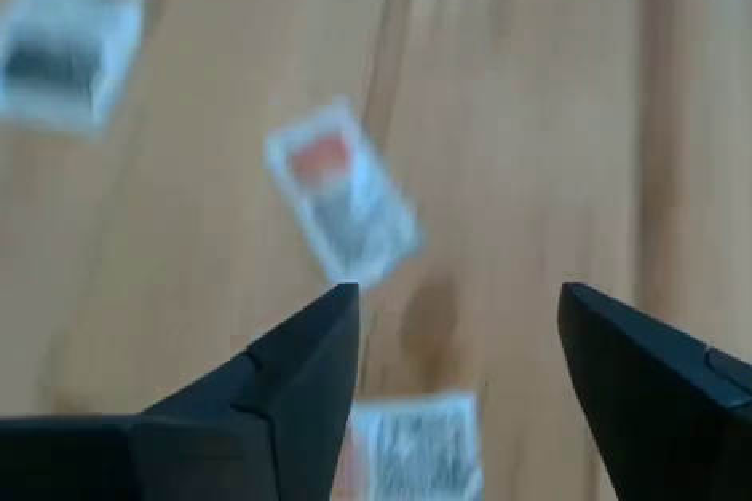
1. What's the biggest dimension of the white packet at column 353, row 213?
0.061m
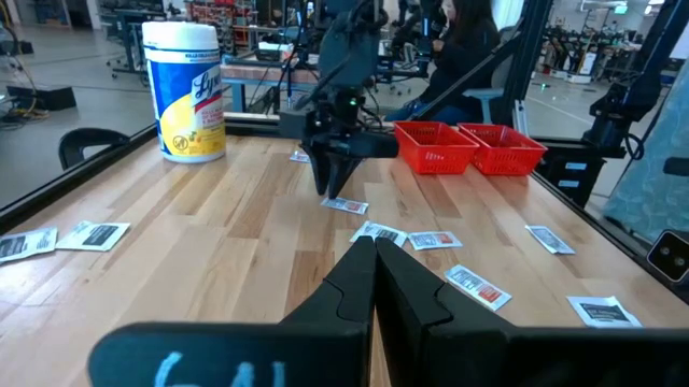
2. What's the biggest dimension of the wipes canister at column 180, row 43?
0.210m
